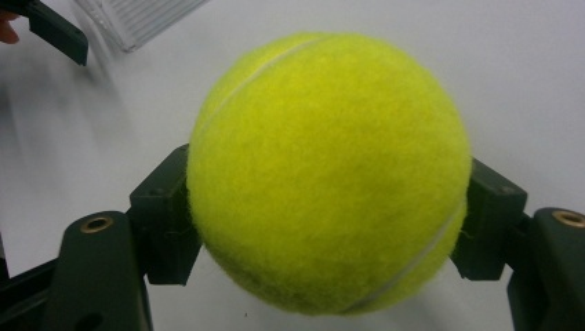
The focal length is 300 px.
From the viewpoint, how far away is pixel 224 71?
21.7 centimetres

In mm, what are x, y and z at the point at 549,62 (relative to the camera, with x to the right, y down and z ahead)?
(144, -58, 166)

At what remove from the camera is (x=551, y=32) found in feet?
0.567

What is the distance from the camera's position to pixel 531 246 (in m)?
0.067

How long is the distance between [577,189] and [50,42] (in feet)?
1.079

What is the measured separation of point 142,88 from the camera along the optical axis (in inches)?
9.04

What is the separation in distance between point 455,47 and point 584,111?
7.3 cm

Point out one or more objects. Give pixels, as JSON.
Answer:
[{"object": "tennis ball", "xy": [327, 171]}]

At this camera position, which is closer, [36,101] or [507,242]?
[507,242]

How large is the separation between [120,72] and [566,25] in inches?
12.11

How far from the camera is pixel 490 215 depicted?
73 millimetres

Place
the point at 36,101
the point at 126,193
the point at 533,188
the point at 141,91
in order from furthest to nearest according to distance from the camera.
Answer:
the point at 36,101
the point at 141,91
the point at 126,193
the point at 533,188

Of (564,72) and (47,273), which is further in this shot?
(564,72)

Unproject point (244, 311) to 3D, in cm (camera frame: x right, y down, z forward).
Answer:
(-2.3, 7.1, 14.7)

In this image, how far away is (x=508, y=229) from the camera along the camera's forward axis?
7.4cm

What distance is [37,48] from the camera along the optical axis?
0.950 ft

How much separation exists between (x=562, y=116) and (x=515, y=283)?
130 mm

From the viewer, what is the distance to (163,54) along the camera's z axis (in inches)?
9.47
